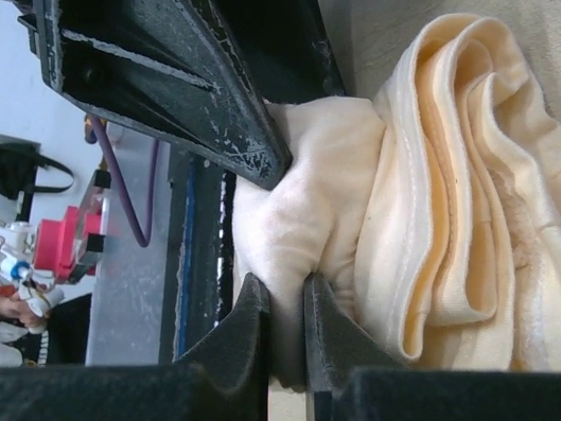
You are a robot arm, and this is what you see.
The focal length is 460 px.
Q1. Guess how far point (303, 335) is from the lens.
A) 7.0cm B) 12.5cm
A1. B

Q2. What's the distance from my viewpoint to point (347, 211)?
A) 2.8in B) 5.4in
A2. B

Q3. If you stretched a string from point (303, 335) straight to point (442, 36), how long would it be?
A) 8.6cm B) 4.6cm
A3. A

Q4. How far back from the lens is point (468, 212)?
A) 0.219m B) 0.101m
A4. B

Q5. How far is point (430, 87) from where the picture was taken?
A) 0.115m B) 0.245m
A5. A

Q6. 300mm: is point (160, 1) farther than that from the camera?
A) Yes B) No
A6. B

